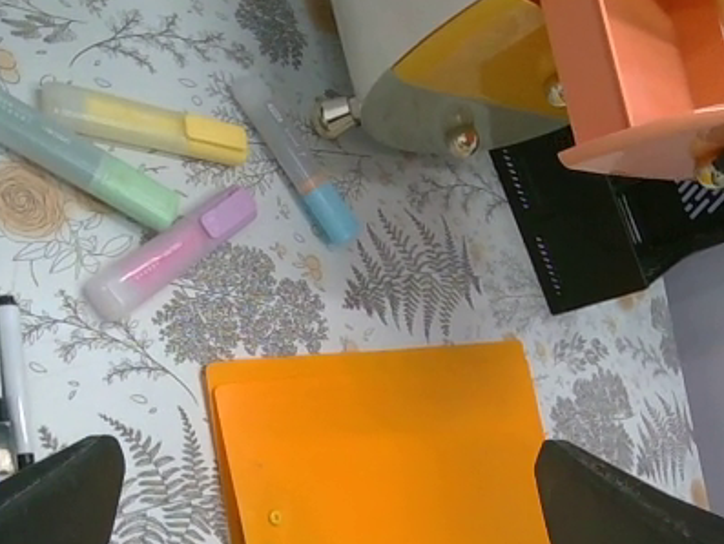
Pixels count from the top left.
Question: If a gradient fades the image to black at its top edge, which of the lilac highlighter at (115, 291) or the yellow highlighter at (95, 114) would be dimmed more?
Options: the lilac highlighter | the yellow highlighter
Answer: the yellow highlighter

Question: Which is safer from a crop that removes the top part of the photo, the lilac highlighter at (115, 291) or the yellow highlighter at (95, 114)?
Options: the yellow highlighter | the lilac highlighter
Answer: the lilac highlighter

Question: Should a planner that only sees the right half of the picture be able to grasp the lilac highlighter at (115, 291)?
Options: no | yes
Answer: no

